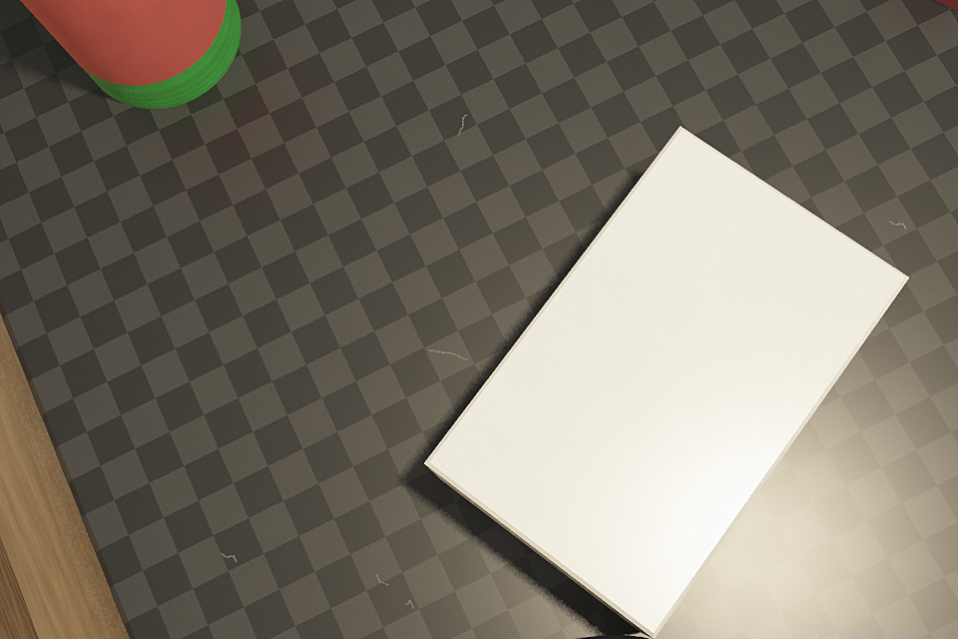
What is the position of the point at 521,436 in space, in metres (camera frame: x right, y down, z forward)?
(0.009, 0.025, 0.246)

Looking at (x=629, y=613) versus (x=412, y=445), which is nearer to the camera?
(x=629, y=613)

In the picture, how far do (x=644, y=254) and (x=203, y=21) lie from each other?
4.90 inches

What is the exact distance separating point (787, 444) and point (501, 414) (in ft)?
0.196

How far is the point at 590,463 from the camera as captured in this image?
24.4 cm

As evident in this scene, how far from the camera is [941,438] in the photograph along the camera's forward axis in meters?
0.279

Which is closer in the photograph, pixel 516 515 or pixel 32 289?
pixel 516 515

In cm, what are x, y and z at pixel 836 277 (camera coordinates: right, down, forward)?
(7.6, -0.9, 25.0)

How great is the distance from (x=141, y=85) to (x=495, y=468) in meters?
0.137

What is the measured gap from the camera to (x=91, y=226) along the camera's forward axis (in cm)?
30.5

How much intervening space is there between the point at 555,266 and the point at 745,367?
65 millimetres

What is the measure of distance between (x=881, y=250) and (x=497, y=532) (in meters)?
0.117

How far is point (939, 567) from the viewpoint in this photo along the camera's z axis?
272 millimetres

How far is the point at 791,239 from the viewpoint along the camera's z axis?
0.252 meters

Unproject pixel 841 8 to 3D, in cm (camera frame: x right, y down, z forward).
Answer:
(9.4, -8.1, 30.5)

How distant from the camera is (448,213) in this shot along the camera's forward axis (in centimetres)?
30.0

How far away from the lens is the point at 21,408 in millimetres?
1045

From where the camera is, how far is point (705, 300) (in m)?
0.250

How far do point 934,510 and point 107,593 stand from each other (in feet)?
2.833

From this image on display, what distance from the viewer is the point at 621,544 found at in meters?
0.240
